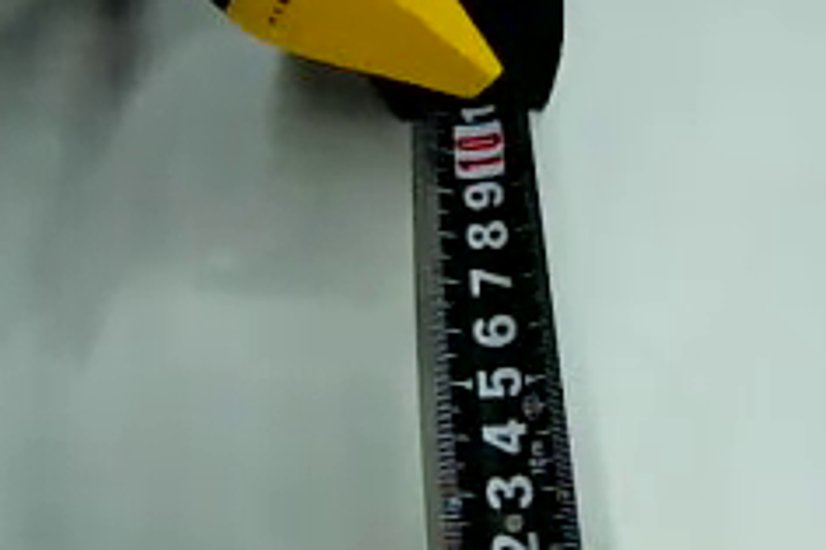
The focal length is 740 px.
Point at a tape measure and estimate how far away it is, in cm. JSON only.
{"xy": [509, 534], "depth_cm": 10.7}
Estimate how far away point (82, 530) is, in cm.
13.2
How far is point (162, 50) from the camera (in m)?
0.185
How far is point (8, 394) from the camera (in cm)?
14.4
